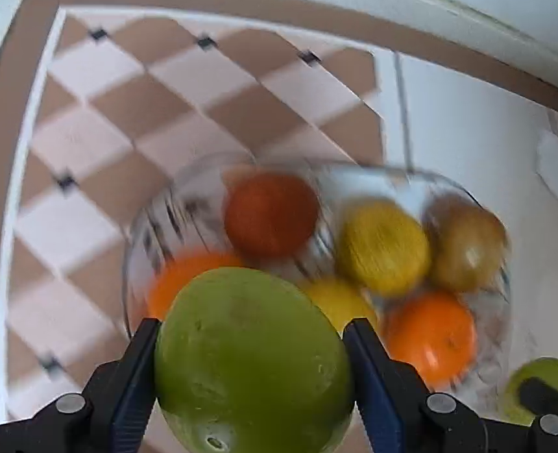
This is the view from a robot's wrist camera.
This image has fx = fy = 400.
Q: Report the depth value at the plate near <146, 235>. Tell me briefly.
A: Close to 22.1 cm.
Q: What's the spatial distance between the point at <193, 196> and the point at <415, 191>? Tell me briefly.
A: Around 15.7 cm.
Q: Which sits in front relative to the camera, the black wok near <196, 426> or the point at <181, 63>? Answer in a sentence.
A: I can't answer that: there isn't a black wok in the photo.
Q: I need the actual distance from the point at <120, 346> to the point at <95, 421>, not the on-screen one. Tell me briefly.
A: About 17.5 cm.
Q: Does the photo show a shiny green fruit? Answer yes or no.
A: Yes
